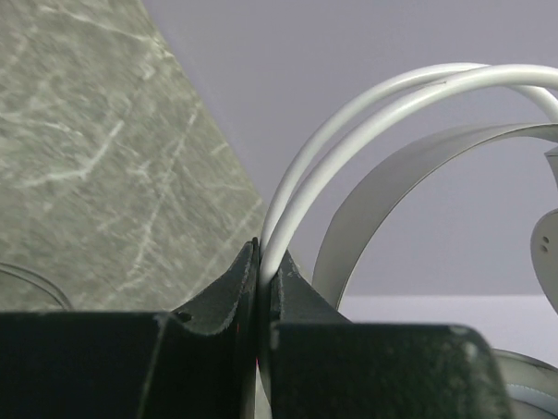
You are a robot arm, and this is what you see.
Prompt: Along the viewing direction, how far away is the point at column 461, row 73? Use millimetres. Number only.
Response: 108

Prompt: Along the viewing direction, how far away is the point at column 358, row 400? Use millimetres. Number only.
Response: 30

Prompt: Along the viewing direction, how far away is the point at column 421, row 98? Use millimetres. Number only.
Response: 106

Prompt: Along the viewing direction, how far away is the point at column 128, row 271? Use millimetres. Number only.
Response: 461

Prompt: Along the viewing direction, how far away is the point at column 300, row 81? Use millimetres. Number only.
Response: 561

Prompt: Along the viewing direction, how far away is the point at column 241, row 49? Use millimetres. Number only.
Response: 547

